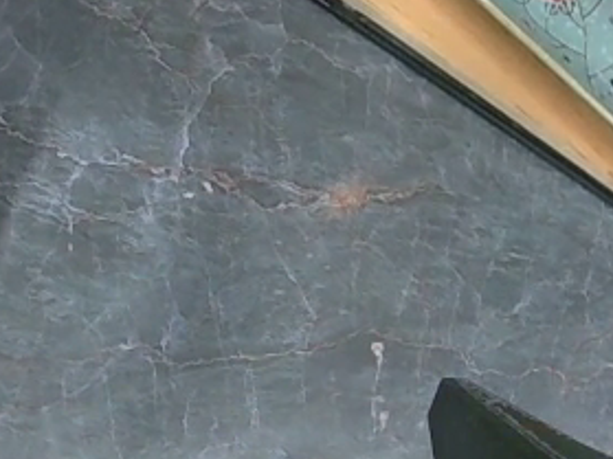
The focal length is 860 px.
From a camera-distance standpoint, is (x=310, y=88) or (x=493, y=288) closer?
(x=310, y=88)

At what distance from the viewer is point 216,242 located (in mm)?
295

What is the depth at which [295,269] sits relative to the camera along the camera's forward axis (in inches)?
12.02

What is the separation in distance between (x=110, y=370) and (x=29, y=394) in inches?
1.09

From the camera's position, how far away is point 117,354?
0.921 ft

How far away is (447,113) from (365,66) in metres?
0.04

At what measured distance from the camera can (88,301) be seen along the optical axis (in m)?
0.28

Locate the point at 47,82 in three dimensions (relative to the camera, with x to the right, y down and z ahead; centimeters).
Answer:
(-8.5, -4.8, 27.8)

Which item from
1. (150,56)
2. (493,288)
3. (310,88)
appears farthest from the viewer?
(493,288)

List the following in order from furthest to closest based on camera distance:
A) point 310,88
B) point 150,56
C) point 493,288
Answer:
point 493,288, point 310,88, point 150,56

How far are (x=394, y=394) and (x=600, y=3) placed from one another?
0.16 m

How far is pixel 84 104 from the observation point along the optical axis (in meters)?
0.28

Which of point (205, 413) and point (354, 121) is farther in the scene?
point (354, 121)

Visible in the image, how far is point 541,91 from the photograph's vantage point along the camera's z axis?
1.075ft

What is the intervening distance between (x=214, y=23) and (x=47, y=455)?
15.7 cm

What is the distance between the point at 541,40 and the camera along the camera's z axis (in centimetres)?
30.5

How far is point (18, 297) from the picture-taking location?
270mm

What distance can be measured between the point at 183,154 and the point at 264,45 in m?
0.05

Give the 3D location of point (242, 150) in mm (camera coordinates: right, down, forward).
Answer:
(-23, -27, 300)

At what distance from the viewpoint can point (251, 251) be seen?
0.30m

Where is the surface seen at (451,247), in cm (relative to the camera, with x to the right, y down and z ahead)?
(5.3, 0.7, 32.8)

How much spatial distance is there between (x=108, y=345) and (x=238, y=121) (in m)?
0.09

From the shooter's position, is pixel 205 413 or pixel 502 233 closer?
pixel 205 413
